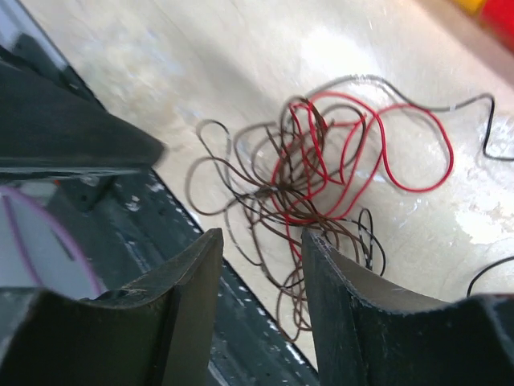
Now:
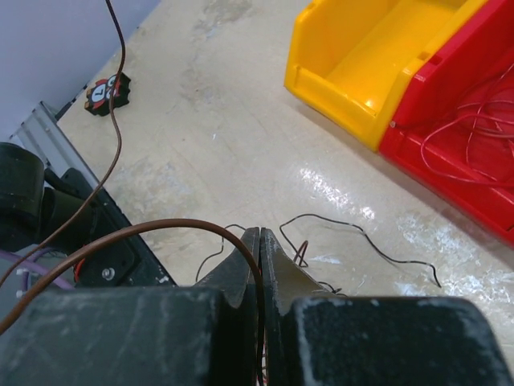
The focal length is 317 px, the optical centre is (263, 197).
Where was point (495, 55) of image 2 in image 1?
out of view
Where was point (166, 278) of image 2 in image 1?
[160, 187]
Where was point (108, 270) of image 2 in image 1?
[90, 176]
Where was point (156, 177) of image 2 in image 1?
[135, 49]
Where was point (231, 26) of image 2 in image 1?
out of view
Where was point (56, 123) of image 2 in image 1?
out of view
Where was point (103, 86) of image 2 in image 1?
out of view
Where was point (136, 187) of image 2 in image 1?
[110, 64]
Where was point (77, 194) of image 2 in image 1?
[36, 72]
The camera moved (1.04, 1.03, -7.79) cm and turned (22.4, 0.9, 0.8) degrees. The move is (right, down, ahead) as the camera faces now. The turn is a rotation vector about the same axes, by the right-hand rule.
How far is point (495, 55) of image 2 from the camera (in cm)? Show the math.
In image 1: out of view, so can't triangulate
Depth ≈ 25.6 cm
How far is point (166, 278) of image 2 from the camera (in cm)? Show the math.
In image 1: (160, 187)
Lens distortion: small
Without the rotation = (160, 187) rotated by (-22.4, -0.9, -0.8) degrees = (148, 318)
Shift in y = 318 − 278 = 40 px
Pixels from centre = 318 − 197 = 121 px
Depth = (focal length × move down − pixels from centre × move ahead) / shift = (317 × 1.03 − 121 × (-7.79)) / 40 = (326.51 − (-942.59)) / 40 = 1269.1 / 40 = 31.7 cm
